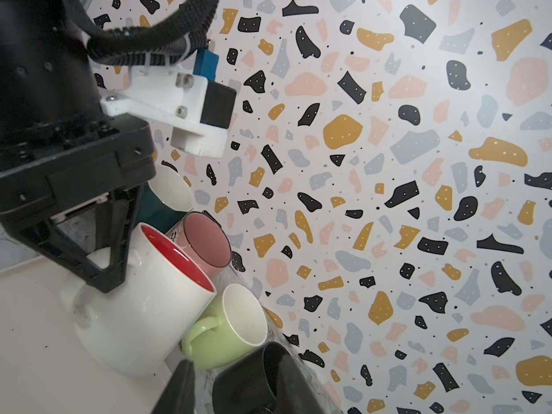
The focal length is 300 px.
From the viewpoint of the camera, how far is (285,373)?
0.282 ft

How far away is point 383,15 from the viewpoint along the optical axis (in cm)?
51.1

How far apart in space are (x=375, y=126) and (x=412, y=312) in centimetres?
32.9

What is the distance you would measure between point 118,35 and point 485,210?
1.936 ft

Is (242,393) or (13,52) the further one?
(242,393)

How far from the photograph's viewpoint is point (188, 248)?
361 mm

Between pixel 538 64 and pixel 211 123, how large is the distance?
539 millimetres

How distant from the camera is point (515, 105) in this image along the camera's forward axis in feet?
1.657

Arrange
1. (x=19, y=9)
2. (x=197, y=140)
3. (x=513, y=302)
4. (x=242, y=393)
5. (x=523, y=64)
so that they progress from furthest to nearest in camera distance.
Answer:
(x=513, y=302) > (x=523, y=64) > (x=242, y=393) > (x=197, y=140) > (x=19, y=9)

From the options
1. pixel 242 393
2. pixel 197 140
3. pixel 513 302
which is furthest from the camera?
pixel 513 302

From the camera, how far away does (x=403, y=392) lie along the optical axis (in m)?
0.629

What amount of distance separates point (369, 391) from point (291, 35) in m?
0.671

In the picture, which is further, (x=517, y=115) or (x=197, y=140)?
(x=517, y=115)

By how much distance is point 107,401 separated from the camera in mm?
289

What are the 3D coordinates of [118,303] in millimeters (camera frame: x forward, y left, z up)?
(186, 105, -60)

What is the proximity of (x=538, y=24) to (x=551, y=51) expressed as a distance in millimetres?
41

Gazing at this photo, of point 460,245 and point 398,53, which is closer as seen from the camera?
point 398,53

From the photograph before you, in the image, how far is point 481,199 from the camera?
21.21 inches

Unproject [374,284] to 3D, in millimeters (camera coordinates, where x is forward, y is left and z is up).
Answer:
(602, -183, -138)

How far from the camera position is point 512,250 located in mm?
545

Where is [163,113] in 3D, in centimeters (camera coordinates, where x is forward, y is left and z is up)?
(16.6, 6.6, 5.1)

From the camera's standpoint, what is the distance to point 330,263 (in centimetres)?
61.3
